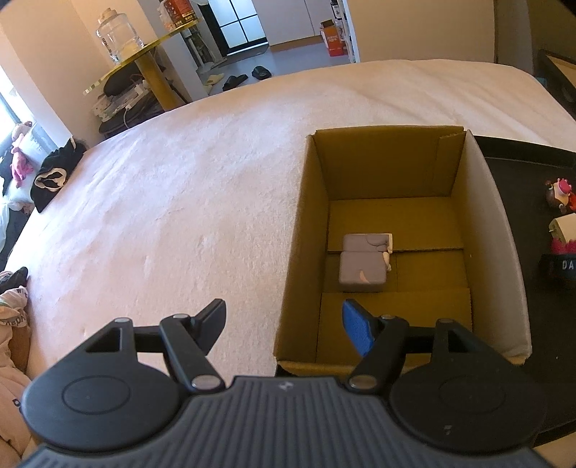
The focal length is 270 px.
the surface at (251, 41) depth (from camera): 251.6 centimeters
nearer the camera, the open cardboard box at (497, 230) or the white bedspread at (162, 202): The open cardboard box
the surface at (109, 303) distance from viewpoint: 32.9 centimeters
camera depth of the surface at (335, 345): 21.1 centimeters
